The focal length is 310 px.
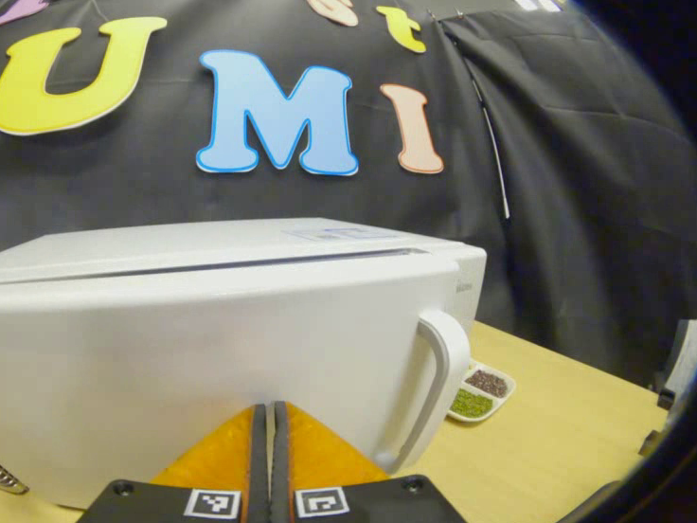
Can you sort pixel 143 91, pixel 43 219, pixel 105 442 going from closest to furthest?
pixel 105 442, pixel 43 219, pixel 143 91

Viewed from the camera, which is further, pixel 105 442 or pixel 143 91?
pixel 143 91

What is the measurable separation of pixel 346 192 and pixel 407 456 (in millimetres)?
560

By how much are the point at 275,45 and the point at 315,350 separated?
691mm

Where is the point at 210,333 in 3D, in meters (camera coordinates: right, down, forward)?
(-0.056, 0.035, 0.114)

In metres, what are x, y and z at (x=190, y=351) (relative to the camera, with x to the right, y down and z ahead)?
(-0.065, 0.044, 0.110)

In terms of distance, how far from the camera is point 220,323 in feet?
0.38

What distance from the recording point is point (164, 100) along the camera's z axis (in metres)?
0.38

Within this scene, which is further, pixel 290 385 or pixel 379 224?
pixel 379 224

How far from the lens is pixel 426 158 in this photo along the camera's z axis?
786mm

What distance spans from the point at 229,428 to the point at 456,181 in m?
0.93

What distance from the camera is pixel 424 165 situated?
77.9 cm

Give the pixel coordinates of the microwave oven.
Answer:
(226, 249)

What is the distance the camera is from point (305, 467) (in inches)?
3.31

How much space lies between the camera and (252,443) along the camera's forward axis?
0.10 m

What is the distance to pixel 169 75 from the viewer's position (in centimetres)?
37.2

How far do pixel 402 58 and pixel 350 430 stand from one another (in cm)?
104.4

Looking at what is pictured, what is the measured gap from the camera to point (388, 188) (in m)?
0.71
